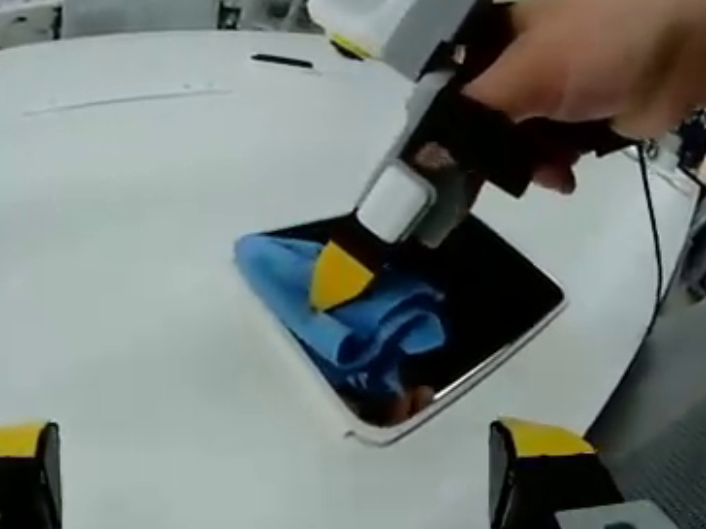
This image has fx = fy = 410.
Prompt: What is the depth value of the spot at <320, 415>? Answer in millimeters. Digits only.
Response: 203

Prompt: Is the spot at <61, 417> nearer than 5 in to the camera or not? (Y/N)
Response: N

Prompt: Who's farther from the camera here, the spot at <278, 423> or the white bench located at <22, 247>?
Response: white bench located at <22, 247>

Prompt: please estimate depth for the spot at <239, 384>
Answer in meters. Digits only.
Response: 0.205

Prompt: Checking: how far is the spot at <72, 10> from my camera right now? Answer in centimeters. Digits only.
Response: 87.2

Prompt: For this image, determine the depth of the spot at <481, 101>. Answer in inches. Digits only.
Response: 5.7

